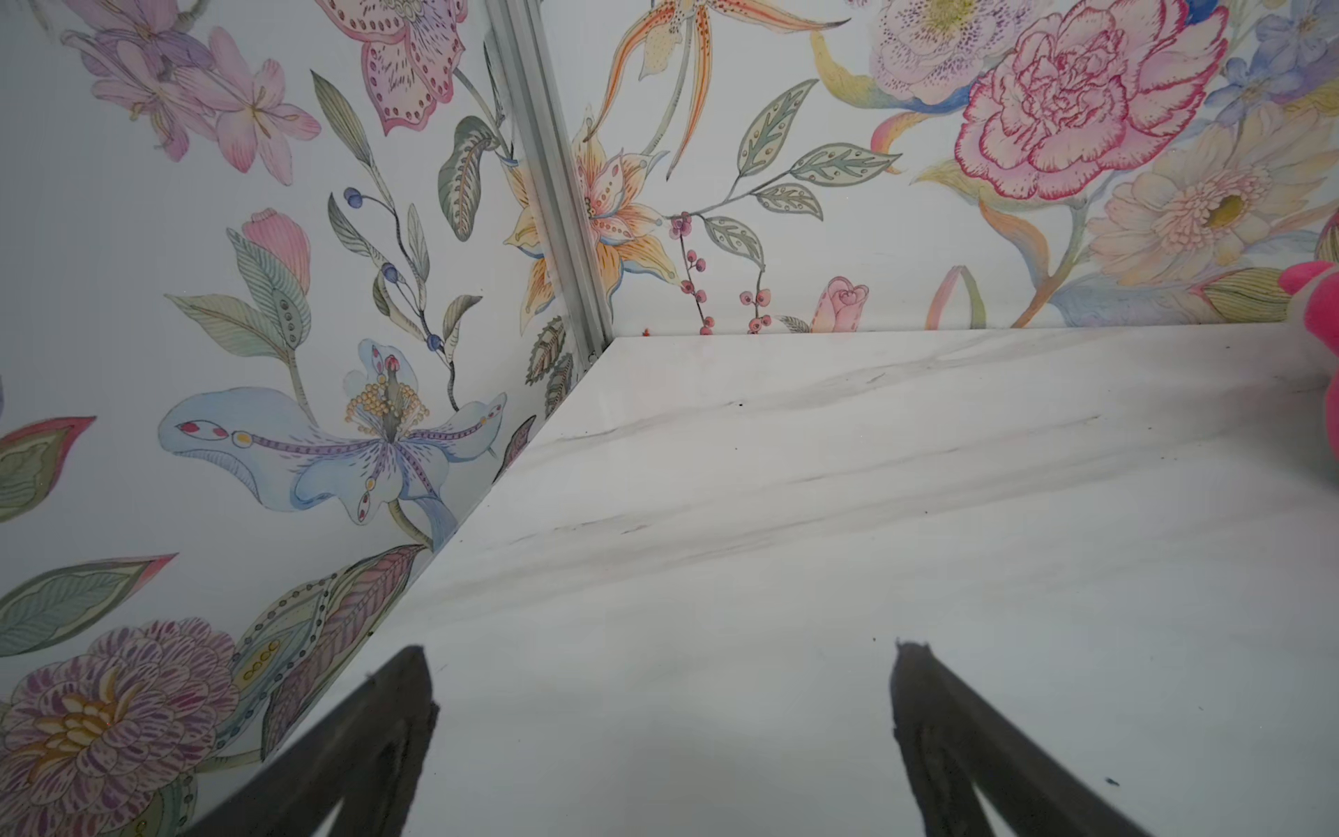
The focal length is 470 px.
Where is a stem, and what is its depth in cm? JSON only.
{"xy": [397, 513], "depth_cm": 34.2}
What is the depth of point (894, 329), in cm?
47.1
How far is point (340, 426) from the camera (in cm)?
30.2
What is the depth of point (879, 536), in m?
0.25
